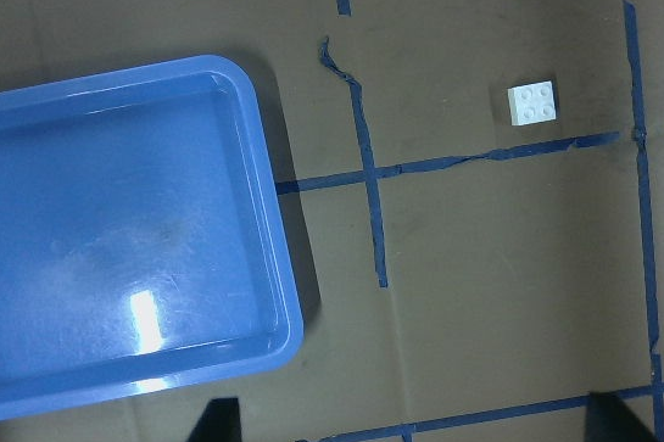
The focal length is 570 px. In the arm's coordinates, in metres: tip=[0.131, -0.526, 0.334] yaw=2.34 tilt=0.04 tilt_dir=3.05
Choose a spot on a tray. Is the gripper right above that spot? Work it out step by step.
Tray: at (290, 314)
Going straight down, the gripper lands at: (370, 237)
Error right in the image ≈ -0.068 m
Error up in the image ≈ -0.059 m
Image right, in the arm's axes = (cos(yaw), sin(yaw)) = (cos(2.34), sin(2.34)) = (-0.696, 0.718)
Image up, in the arm's axes = (-sin(yaw), cos(yaw)) = (-0.718, -0.696)
Move = error right * image right + error up * image up = -0.068 * (-0.696, 0.718) + (-0.059) * (-0.718, -0.696) = (0.090, -0.008) m
New position = tip + move = (0.131, -0.526) + (0.090, -0.008) = (0.221, -0.534) m
Length of the move = sqrt(0.090^2 + (-0.008)^2) = 0.090 m
Lined up (within 0.02 m)? 0.090 >= 0.02, so no
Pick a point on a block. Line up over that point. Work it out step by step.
Block: at (533, 101)
Going straight down, the gripper lands at: (370, 237)
Error right in the image ≈ 0.135 m
Error up in the image ≈ 0.113 m
Image right, in the arm's axes = (cos(yaw), sin(yaw)) = (cos(2.34), sin(2.34)) = (-0.696, 0.718)
Image up, in the arm's axes = (-sin(yaw), cos(yaw)) = (-0.718, -0.696)
Move = error right * image right + error up * image up = 0.135 * (-0.696, 0.718) + 0.113 * (-0.718, -0.696) = (-0.175, 0.018) m
New position = tip + move = (0.131, -0.526) + (-0.175, 0.018) = (-0.044, -0.508) m
Length of the move = sqrt((-0.175)^2 + 0.018^2) = 0.176 m
Already lined up (within 0.02 m)? 0.176 >= 0.02, so no
